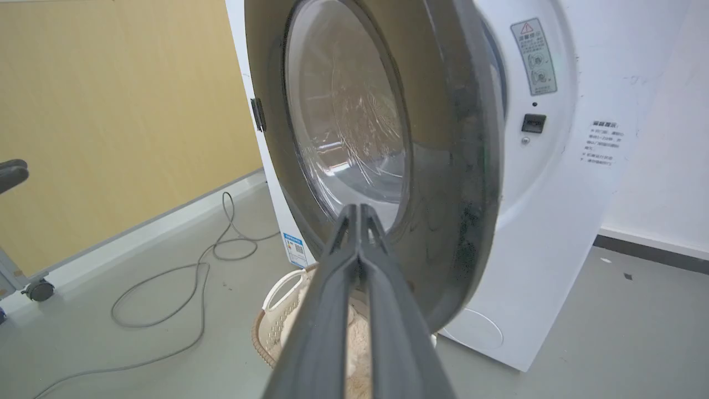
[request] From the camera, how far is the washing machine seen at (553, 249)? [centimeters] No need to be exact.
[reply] 37cm.
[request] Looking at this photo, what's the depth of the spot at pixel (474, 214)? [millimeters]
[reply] 144mm.
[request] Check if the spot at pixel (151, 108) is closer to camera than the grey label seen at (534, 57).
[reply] No.
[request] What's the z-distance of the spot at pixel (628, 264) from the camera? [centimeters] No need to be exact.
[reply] 73cm.
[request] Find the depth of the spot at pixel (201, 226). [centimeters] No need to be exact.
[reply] 107cm.
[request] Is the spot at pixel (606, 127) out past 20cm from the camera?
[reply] Yes.
